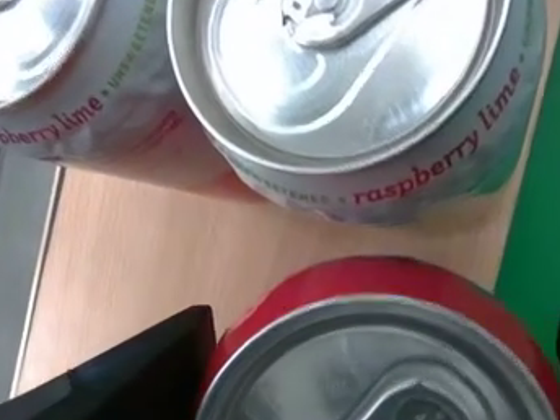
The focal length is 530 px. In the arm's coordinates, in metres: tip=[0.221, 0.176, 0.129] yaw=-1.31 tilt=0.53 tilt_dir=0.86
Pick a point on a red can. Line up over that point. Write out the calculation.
Red can: at (385, 411)
Going straight down, the gripper lands at: (388, 329)
Gap right in the picture: about 0.007 m
Gap up in the picture: about -0.009 m
Picture right, in the arm's axes = (cos(yaw), sin(yaw)) = (cos(-1.31), sin(-1.31)) = (0.258, -0.966)
Picture up, in the arm's axes = (-sin(yaw), cos(yaw)) = (0.966, 0.258)
Move = gap right * picture right + gap up * picture up = 0.007 * (0.258, -0.966) + (-0.009) * (0.966, 0.258) = (-0.007, -0.009) m
Goal = tip + move = (0.221, 0.176) + (-0.007, -0.009) = (0.214, 0.167) m
Length of the move = sqrt((-0.007)^2 + (-0.009)^2) = 0.011 m
Lined up already (within 0.02 m)? 0.011 < 0.02, so yes
